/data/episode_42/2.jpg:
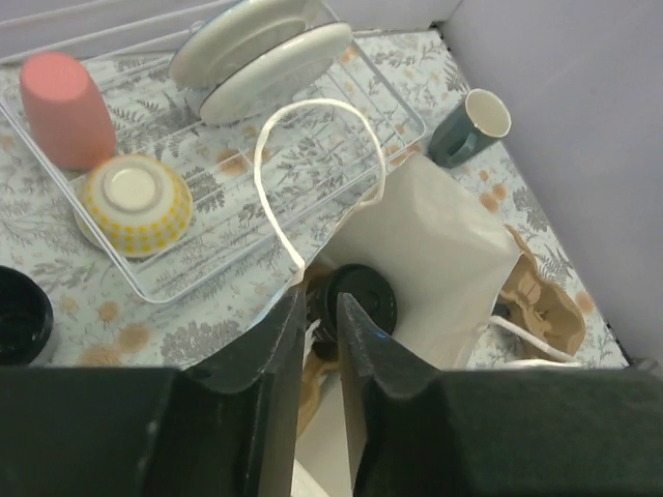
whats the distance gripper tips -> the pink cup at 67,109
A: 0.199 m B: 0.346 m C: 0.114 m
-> B
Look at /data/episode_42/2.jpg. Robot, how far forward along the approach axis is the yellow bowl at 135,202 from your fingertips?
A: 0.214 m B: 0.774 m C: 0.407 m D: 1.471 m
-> A
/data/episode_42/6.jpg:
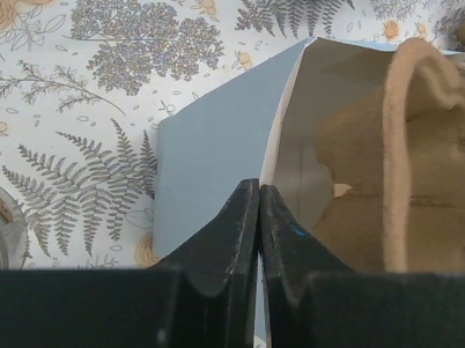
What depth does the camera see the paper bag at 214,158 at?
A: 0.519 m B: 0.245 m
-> B
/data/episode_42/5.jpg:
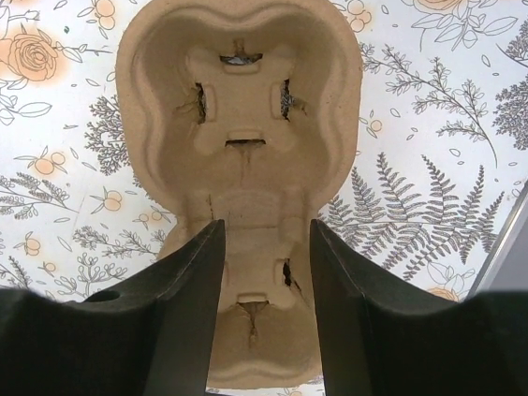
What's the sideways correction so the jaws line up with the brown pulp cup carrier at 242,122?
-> left 0.014 m
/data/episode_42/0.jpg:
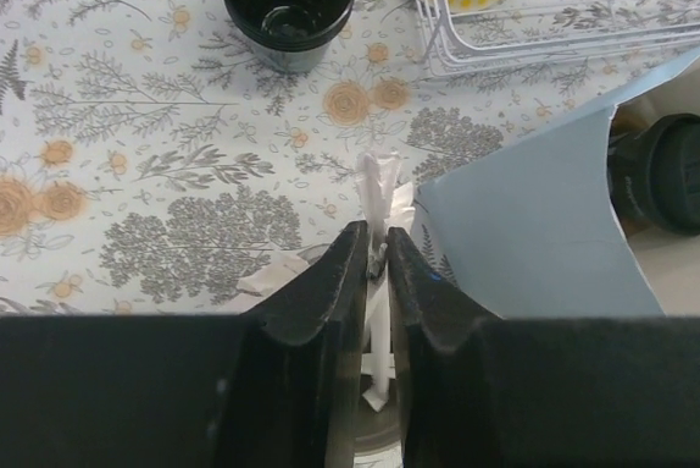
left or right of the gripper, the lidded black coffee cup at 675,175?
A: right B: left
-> A
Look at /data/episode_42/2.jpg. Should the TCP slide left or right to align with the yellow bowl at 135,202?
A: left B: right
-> A
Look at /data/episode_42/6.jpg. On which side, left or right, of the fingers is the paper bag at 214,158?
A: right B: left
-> B
